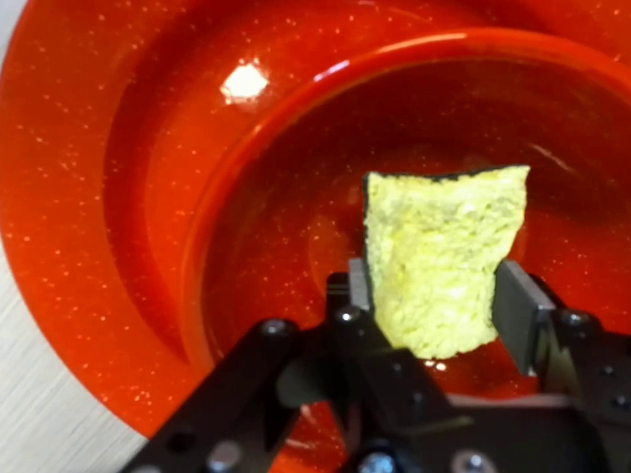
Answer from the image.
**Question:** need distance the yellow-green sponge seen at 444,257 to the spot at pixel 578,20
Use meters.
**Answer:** About 0.090 metres, straight-line.

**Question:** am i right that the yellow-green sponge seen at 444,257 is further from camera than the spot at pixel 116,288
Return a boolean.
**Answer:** false

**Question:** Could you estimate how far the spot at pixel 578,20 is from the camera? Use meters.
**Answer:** About 0.155 metres.

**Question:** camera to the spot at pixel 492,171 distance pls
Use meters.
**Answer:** Roughly 0.150 metres from the viewpoint.

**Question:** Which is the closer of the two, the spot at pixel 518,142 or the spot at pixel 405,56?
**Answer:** The spot at pixel 405,56, I think.

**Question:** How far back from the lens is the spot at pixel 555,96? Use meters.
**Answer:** The camera is 0.144 metres from the spot at pixel 555,96.

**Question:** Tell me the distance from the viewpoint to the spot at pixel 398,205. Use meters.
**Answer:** It's 0.148 metres away.

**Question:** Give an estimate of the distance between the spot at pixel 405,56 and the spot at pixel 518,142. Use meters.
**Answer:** Roughly 0.060 metres.

